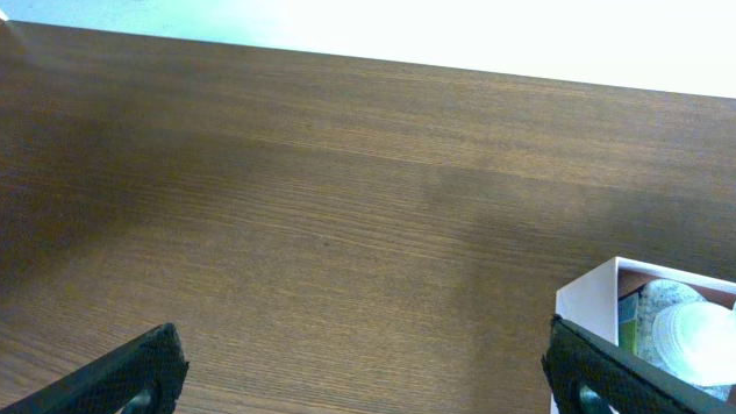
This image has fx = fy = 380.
Input: depth check: the spot at [433, 194] vs the spot at [238, 388], which is farther
Reply in plain English.
Output: Looks like the spot at [433, 194].
Input: Find the depth of the spot at [526, 394]. Round it. Reply in plain English.
Output: 30 cm or so.
Input: Please report the distance between the lens and the spot at [690, 27]. Round it. Reply in plain English.
Output: It's roughly 37 cm from the lens.
Input: What depth would a depth sensor at the camera report for the spot at [305, 201]? Round it. Reply in plain English.
Output: Around 39 cm.
Input: What depth does the camera see the spot at [321, 147] at? Round it. Reply in plain English.
Output: Maybe 42 cm.
